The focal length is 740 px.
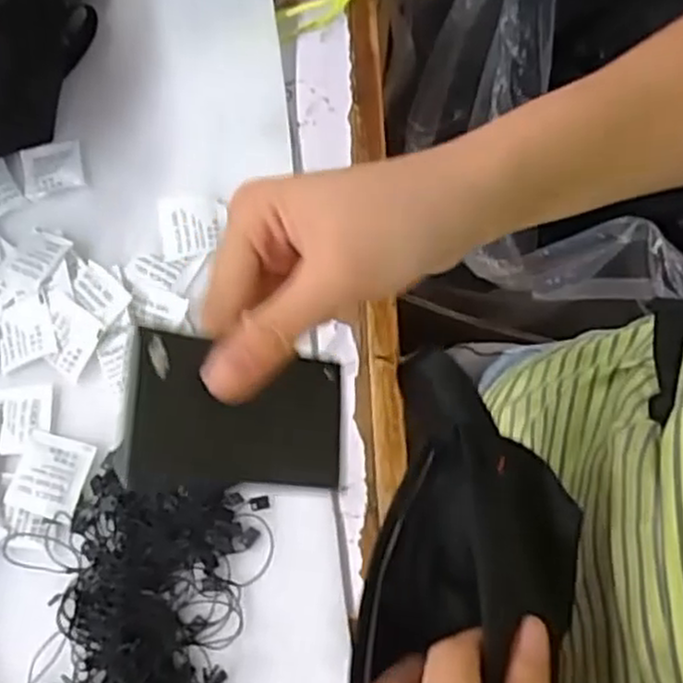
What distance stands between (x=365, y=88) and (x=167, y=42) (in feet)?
0.458

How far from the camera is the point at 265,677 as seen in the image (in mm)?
367

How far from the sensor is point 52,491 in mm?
396

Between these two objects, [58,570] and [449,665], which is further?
[58,570]

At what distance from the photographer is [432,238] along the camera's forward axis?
25.9 cm

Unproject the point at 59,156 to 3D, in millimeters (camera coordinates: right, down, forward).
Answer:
(-185, -121, 468)

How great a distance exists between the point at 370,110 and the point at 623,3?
0.551 metres

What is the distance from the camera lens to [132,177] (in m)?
0.465

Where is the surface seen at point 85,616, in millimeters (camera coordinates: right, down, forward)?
(-133, 142, 376)

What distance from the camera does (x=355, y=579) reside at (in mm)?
386

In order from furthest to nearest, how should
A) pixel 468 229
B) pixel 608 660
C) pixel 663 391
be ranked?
pixel 663 391 → pixel 608 660 → pixel 468 229

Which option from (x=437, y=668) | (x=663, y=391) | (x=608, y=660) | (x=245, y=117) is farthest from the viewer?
(x=245, y=117)

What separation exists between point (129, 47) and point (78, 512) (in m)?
0.310

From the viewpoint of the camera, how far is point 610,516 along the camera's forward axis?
334mm

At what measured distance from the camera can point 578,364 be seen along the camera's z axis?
44.2cm

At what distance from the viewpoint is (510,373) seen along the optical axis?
47.4 cm

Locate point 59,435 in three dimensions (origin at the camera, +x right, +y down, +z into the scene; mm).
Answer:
(-160, 53, 409)

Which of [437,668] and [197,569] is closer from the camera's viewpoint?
[437,668]

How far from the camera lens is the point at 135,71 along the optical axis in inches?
19.32

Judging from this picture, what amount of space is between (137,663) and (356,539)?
0.408ft

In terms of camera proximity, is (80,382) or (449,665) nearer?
(449,665)

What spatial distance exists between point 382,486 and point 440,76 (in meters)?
0.398

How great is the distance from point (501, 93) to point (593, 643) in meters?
0.402
